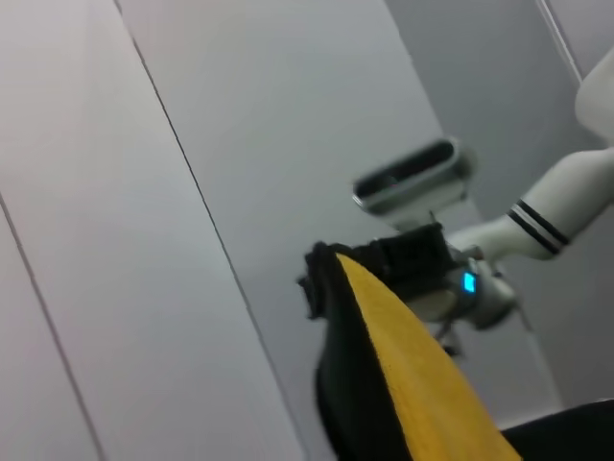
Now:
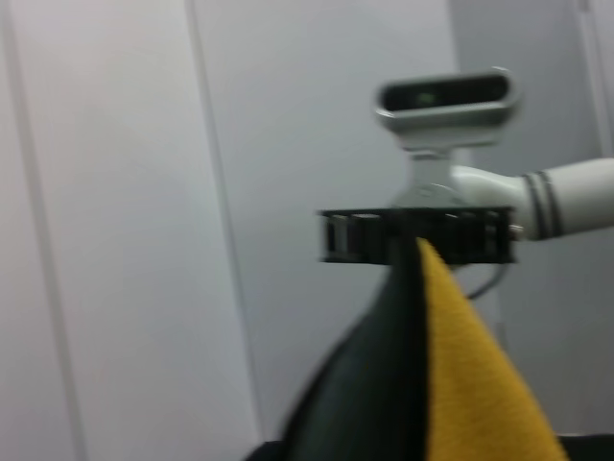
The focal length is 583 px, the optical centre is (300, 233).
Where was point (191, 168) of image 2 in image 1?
[184, 247]
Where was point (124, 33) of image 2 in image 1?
[84, 145]
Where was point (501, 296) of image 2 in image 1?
[515, 279]
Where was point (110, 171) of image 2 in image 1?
[106, 277]
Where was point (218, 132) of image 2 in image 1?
[201, 203]
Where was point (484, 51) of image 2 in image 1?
[425, 55]
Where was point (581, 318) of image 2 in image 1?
[600, 277]
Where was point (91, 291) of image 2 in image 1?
[119, 397]
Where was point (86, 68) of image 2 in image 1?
[58, 190]
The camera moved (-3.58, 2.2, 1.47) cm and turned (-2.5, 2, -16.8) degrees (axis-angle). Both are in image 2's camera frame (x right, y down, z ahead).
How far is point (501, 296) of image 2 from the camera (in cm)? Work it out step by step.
Match in image 1: (515, 279)
Lens distortion: small
Corrected for the turn = (515, 279) rotated by (2.5, -2, 16.8) degrees = (473, 310)
Disparity in x = 473 - 501 = -28 px
Pixels from centre = 473 - 300 = 173 px
Depth = (focal length * move right - pixels from centre * move ahead) / disparity = (583 * (-3.58) - 173 * 1.47) / (-28) = (-2087.14 - 254.31) / (-28) = -2341.45 / (-28) = 83.6 cm
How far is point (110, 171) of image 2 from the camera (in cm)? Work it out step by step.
Match in image 1: (106, 277)
Lens distortion: small
Corrected for the turn = (106, 277) rotated by (2.5, -2, 16.8) degrees = (83, 191)
Disparity in x = 83 - 110 = -27 px
Pixels from centre = 83 - 300 = -217 px
Depth = (focal length * move right - pixels from centre * move ahead) / disparity = (583 * (-3.58) - (-217) * 1.47) / (-27) = (-2087.14 - (-318.99)) / (-27) = -1768.15 / (-27) = 65.5 cm
